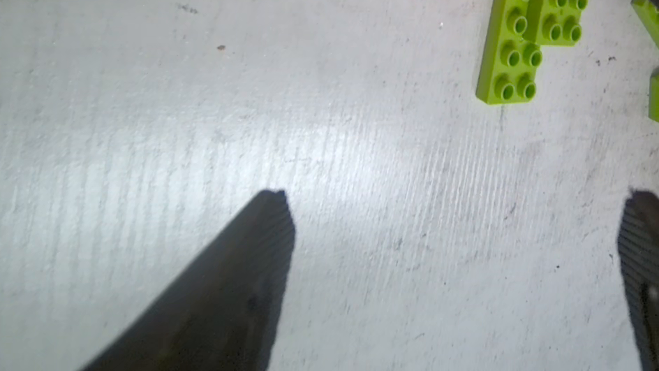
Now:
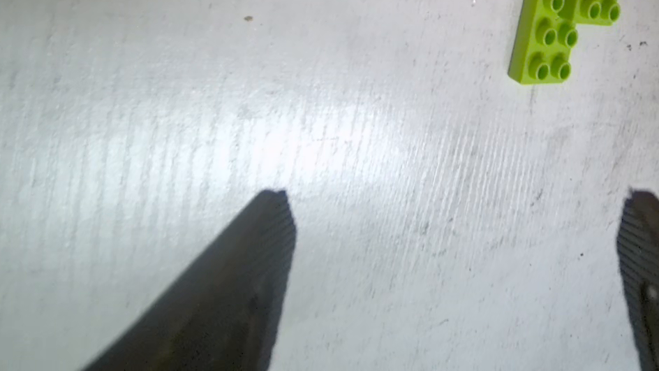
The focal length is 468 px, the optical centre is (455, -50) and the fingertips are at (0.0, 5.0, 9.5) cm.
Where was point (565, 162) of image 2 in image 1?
[538, 176]
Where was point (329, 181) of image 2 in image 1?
[302, 200]
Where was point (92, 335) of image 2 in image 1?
[71, 354]
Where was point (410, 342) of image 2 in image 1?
[386, 356]
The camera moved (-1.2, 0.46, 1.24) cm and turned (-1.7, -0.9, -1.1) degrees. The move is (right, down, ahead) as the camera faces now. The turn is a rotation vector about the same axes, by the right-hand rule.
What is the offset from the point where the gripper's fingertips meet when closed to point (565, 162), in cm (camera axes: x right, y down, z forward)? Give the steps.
Match in image 1: (538, 176)
Lens distortion: small
Without the rotation = (538, 176) rotated by (1.7, 0.9, 1.1) degrees = (540, 161)
Parallax in x = 540 − 565 = -25 px
Pixels from centre = 540 − 455 = 85 px
Depth = (focal length × move right − pixels from centre × move ahead) / parallax = (468 × (-1.2) − 85 × 1.24) / (-25) = (-561.6 − 105.4) / (-25) = -667 / (-25) = 26.7 cm
Right of the camera ≈ 6.3 cm
Down from the camera ≈ 11.3 cm
From the fingertips = (right, down, depth) − fingertips = (6.3, 11.3, 26.7) − (0.0, 5.0, 9.5) = (6.3, 6.3, 17.2) cm
Is that point where the fingertips would close? no
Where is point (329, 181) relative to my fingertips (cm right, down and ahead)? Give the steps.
Match in image 1: (302, 200)
Lens distortion: small
Without the rotation = (302, 200) rotated by (1.7, 0.9, 1.1) degrees = (308, 178)
Parallax in x = 308 − 329 = -21 px
Pixels from centre = 308 − 455 = -147 px
Depth = (focal length × move right − pixels from centre × move ahead) / parallax = (468 × (-1.2) − (-147) × 1.24) / (-21) = (-561.6 − (-182.28)) / (-21) = -379.32 / (-21) = 18.1 cm
Right of the camera ≈ -4.9 cm
Down from the camera ≈ 8.4 cm
From the fingertips = (right, down, depth) − fingertips = (-4.9, 8.4, 18.1) − (0.0, 5.0, 9.5) = (-4.9, 3.4, 8.6) cm
Is that point where the fingertips would close? no
